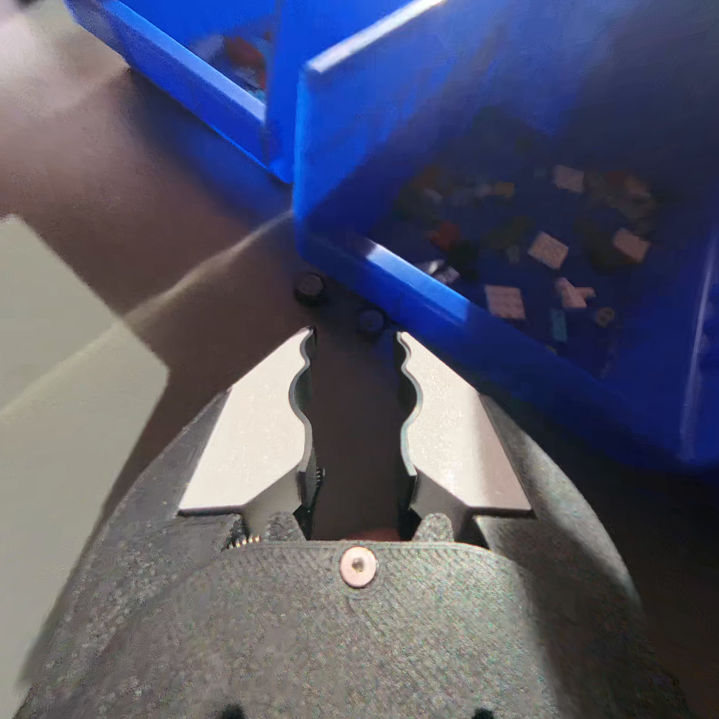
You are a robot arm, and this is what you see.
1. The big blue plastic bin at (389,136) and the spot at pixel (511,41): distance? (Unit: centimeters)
Roughly 18.9 cm.
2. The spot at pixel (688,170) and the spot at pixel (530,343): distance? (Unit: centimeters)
Roughly 28.0 cm.
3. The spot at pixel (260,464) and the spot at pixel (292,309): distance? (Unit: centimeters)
Roughly 13.0 cm.
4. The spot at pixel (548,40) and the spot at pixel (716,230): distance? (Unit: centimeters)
Roughly 19.8 cm.
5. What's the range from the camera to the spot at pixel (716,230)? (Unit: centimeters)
About 19.0 cm.
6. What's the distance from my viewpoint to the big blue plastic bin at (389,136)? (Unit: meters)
Looks like 0.171 m.
